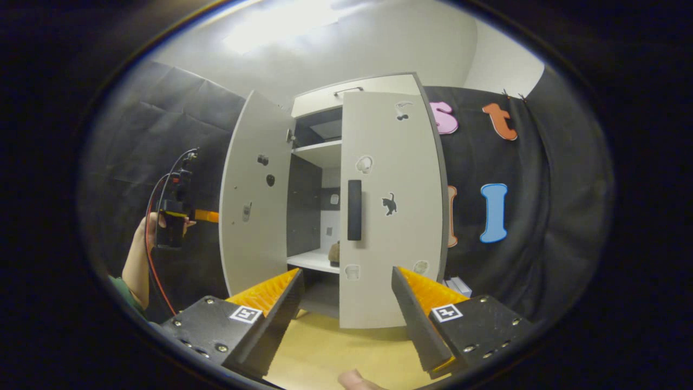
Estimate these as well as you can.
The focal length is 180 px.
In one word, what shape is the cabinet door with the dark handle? Rectangular
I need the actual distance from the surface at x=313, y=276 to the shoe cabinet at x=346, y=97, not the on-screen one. They're about 809 mm apart.
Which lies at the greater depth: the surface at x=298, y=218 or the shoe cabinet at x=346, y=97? The surface at x=298, y=218, I'd say.
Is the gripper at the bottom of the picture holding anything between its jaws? No, its jaws are open and there is nothing gripped between them.
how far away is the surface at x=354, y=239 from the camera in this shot I'd estimate 365 mm.
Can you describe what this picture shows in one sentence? A gripper with black and orange jaws faces an off-white cabinet with its doors ajar and stickers on them, while a person at the left holds another device near the cabinet, with dark fabric and colourful letter shapes behind.
